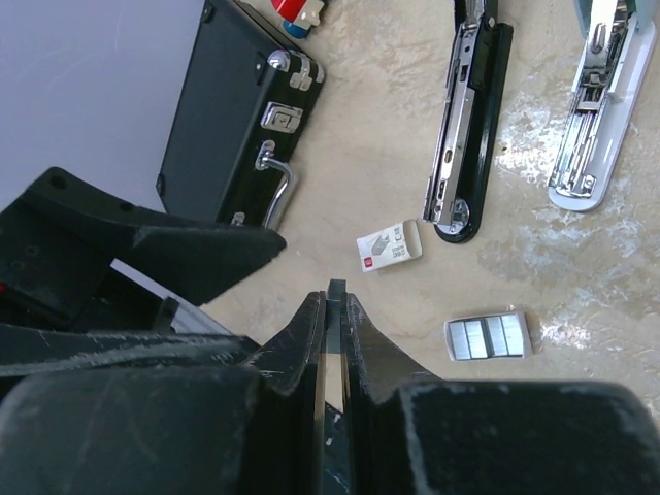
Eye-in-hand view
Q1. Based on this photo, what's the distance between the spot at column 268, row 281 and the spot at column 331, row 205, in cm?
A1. 14.3 centimeters

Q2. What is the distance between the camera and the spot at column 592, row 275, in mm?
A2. 238 millimeters

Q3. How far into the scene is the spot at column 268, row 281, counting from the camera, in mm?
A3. 498 millimeters

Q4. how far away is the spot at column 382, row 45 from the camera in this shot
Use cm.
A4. 35.8 centimeters

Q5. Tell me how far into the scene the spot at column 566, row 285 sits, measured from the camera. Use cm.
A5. 24.9 centimeters

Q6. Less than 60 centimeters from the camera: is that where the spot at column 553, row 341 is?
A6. Yep

